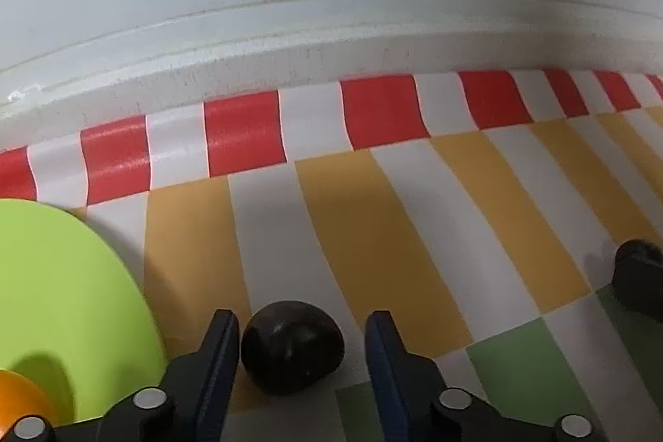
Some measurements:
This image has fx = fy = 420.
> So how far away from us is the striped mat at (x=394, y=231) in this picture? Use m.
0.17 metres
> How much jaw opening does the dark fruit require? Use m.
0.03 metres
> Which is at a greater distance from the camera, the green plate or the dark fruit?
The green plate
